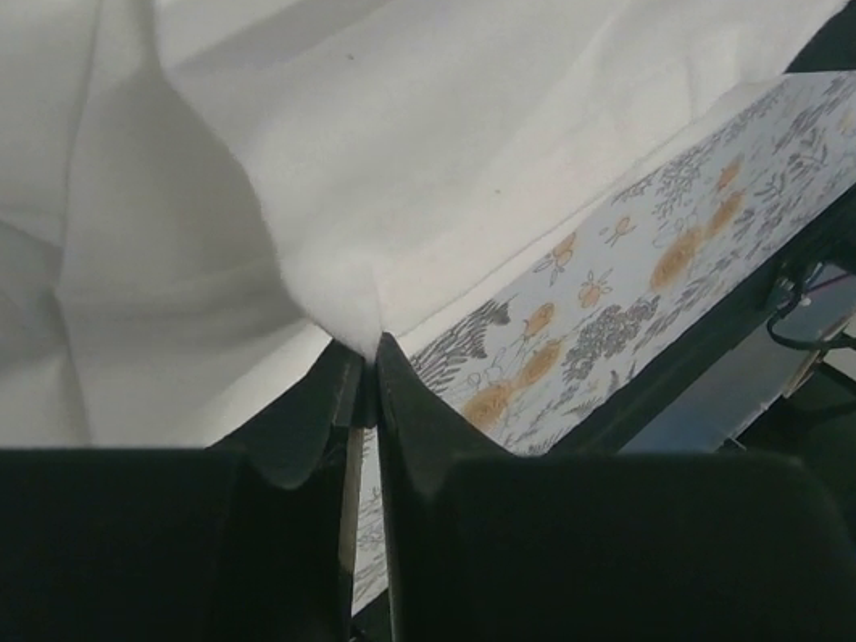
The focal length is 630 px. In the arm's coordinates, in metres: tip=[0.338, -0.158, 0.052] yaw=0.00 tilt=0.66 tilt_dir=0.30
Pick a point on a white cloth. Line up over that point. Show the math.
White cloth: pixel (363, 129)
Spot straight below the gripper: (283, 258)
Error right in the picture ≈ 0.010 m
Error up in the picture ≈ 0.047 m
Picture right, in the arm's axes = (cos(yaw), sin(yaw)) = (cos(0.00), sin(0.00)) = (1.000, 0.000)
Picture up, in the arm's axes = (-sin(yaw), cos(yaw)) = (0.000, 1.000)
Move = error right · picture right + error up · picture up = 0.010 · (1.000, 0.000) + 0.047 · (0.000, 1.000) = (0.010, 0.047) m
Target = tip + move = (0.338, -0.158) + (0.010, 0.047) = (0.348, -0.111) m
Length of the move = √(0.010² + 0.047²) = 0.048 m
Lined up already (within 0.02 m)? 0.048 ≥ 0.02, so no
